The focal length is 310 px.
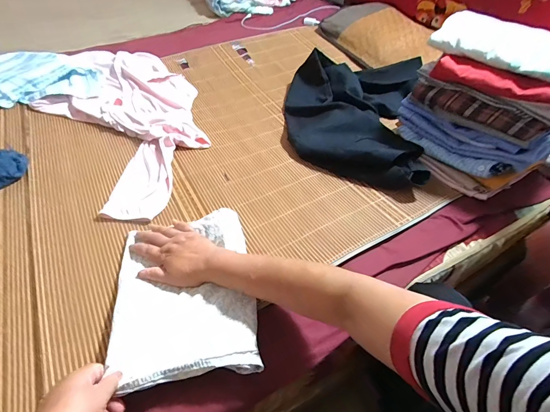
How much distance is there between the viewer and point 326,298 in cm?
38.1

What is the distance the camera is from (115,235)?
0.587m

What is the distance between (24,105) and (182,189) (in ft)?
1.892

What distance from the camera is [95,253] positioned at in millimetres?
560

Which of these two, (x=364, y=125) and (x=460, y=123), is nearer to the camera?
(x=460, y=123)

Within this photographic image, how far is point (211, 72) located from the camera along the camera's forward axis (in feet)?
3.495

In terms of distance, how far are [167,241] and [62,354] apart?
215 millimetres

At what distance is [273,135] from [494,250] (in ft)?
1.878

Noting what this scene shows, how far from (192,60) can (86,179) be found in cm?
63.3

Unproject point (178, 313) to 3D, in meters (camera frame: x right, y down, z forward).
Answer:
(-0.144, 0.162, 0.456)

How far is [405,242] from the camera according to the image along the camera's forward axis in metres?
0.583

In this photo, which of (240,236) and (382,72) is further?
(382,72)

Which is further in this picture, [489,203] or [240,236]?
[489,203]

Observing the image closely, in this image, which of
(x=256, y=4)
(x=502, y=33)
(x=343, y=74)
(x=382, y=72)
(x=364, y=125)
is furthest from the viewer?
(x=256, y=4)

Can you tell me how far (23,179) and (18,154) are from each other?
0.069 m

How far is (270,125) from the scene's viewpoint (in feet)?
2.893

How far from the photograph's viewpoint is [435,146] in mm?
706

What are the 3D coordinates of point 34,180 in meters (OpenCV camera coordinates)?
(-0.517, -0.054, 0.658)

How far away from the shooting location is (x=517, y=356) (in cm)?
22.5

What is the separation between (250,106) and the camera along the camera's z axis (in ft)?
3.121

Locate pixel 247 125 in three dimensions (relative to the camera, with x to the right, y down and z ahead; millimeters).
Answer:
(-79, -227, 878)

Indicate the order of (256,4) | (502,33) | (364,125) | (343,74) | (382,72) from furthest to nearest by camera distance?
(256,4)
(382,72)
(343,74)
(364,125)
(502,33)

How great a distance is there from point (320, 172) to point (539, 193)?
18.83 inches
